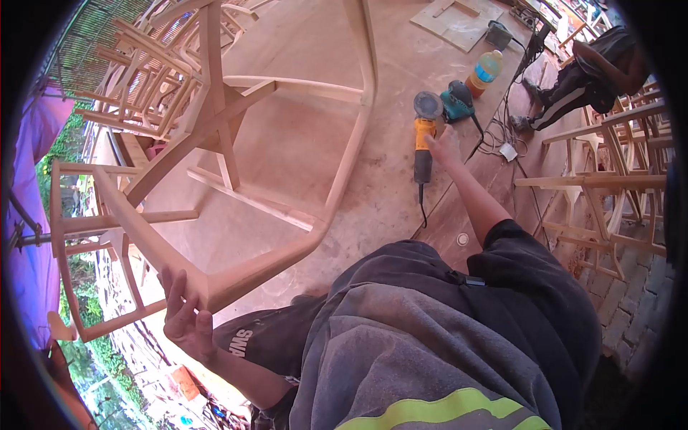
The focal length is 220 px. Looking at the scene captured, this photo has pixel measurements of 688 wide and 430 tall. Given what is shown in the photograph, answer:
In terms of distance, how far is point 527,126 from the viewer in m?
1.163

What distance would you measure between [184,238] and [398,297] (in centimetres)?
101.4

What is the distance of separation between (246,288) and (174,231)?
881 mm

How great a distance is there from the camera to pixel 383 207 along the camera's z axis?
70.6cm

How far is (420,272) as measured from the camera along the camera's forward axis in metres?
0.347

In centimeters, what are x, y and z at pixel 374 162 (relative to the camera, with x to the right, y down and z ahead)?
(9.6, -16.2, 70.9)

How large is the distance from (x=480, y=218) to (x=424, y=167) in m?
0.294

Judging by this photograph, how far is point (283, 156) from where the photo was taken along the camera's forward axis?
2.488 feet

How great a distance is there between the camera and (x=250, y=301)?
81.0 centimetres

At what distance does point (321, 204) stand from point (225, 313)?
0.687 metres

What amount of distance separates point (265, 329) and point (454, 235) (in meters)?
1.314

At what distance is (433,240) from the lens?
141.4cm

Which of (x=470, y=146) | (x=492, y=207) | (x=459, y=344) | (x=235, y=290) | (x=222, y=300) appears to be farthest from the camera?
(x=470, y=146)

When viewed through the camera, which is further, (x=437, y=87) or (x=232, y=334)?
(x=437, y=87)

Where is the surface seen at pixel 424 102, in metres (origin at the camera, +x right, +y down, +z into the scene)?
(0.240, -0.330, 0.575)

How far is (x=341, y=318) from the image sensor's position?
0.279m

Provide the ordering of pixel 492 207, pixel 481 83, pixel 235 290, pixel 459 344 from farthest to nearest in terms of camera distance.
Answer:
pixel 481 83 > pixel 492 207 > pixel 235 290 > pixel 459 344

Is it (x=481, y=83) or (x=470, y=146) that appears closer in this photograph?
(x=481, y=83)

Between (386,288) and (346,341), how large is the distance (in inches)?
3.52

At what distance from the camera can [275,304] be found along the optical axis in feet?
2.564

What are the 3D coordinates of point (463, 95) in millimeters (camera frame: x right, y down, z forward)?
(360, -356, 532)

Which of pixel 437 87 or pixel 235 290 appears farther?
pixel 437 87

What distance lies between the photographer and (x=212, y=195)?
809 mm
